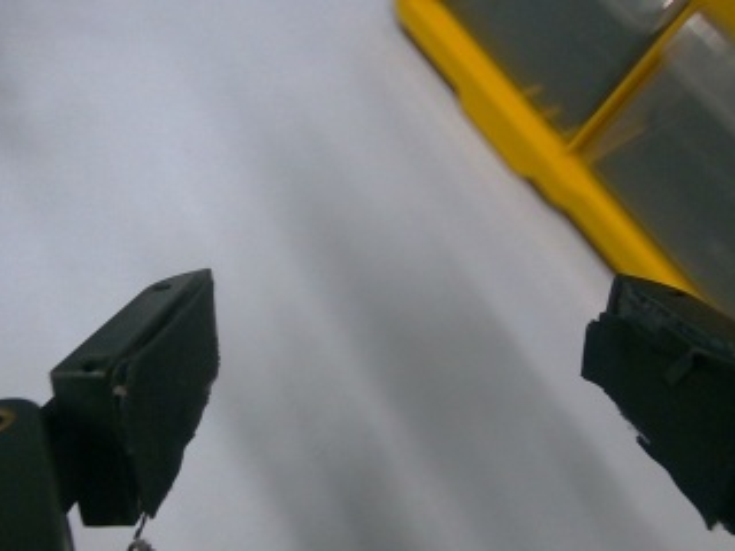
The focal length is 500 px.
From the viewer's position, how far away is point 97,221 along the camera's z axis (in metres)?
0.210

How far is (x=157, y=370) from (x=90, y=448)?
0.043 feet

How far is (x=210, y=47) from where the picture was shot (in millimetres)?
263

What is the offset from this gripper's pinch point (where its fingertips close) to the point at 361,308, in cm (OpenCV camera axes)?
(-0.9, 0.8, 10.4)

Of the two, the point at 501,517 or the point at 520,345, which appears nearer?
the point at 501,517

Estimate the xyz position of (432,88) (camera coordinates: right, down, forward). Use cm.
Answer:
(3.7, -10.5, 28.0)

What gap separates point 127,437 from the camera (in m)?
0.065

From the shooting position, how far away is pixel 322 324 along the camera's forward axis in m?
0.210

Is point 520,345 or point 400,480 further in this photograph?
point 520,345

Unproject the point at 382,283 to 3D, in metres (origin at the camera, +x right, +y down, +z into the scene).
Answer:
(0.007, 0.004, 0.224)

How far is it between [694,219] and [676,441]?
168 millimetres

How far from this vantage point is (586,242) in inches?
10.05

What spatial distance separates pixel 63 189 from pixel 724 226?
27.5 centimetres

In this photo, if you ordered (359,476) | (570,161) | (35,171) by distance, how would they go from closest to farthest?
(359,476), (35,171), (570,161)

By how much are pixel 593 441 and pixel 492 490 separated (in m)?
0.051

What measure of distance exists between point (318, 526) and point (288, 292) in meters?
0.091

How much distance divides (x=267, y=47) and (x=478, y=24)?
113 millimetres

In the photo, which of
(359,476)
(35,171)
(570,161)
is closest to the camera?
(359,476)

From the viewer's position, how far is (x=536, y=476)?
20.1 centimetres

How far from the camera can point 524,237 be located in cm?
24.9

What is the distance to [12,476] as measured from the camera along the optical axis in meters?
0.053

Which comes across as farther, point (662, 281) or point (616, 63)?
point (662, 281)

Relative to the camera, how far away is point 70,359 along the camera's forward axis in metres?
0.065

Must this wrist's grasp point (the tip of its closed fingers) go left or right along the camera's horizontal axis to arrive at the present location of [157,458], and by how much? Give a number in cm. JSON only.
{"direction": "left", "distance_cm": 3.7}

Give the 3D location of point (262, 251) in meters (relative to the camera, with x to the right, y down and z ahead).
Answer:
(-0.046, -0.011, 0.219)

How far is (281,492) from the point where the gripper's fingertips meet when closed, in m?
0.106

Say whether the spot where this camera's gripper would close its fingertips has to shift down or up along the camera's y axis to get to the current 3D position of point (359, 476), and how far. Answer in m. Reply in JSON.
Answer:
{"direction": "down", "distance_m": 0.070}
